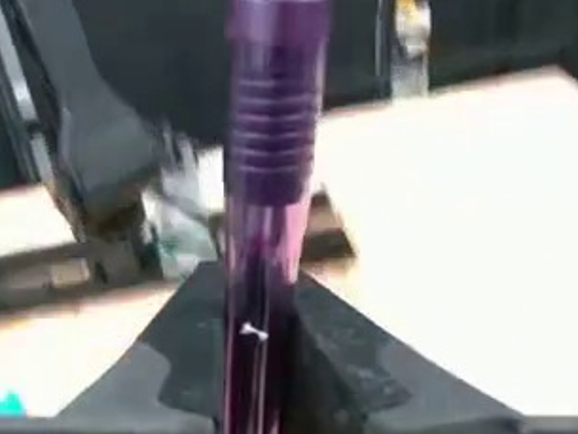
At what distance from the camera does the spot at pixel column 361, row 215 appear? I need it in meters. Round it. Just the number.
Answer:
0.38
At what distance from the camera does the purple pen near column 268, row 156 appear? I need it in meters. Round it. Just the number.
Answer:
0.08
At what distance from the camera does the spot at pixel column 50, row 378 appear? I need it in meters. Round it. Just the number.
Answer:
0.48
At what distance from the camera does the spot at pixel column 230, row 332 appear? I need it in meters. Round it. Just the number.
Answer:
0.08
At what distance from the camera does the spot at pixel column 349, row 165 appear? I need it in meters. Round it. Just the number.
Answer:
0.42
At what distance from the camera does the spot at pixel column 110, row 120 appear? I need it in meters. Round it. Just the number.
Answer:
0.44
